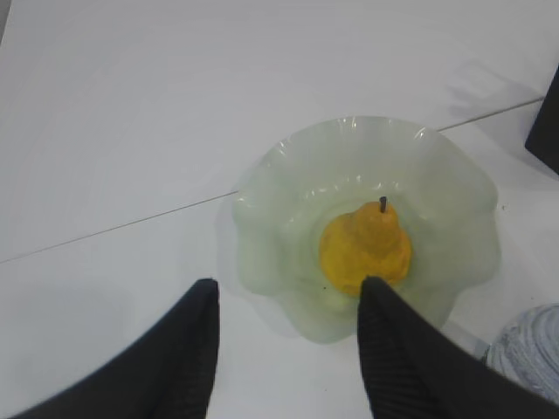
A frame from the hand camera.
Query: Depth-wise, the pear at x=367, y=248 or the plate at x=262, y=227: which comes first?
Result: The pear.
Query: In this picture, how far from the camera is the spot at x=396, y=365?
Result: 8.7 centimetres.
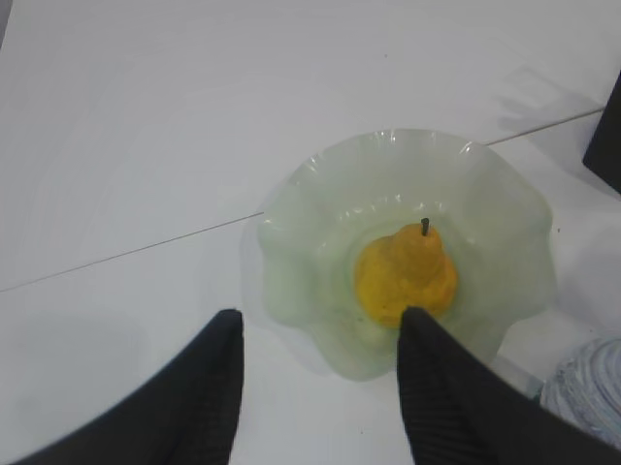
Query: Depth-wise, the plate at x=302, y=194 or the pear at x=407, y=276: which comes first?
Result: The pear.
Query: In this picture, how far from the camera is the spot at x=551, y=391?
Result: 23.6 centimetres.
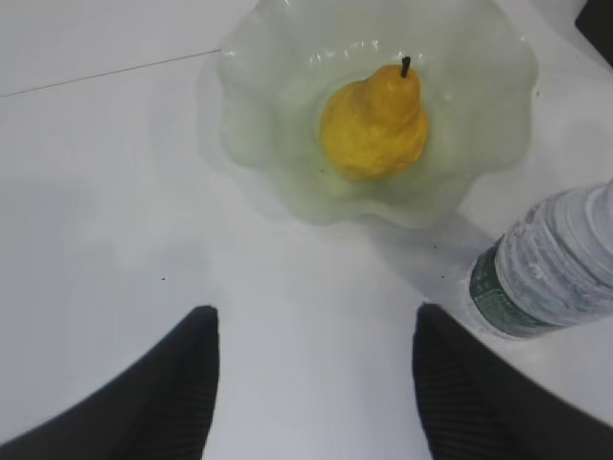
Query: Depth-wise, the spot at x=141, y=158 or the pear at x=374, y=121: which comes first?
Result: The pear at x=374, y=121.
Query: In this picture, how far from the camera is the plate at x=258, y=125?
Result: 34.6 centimetres.
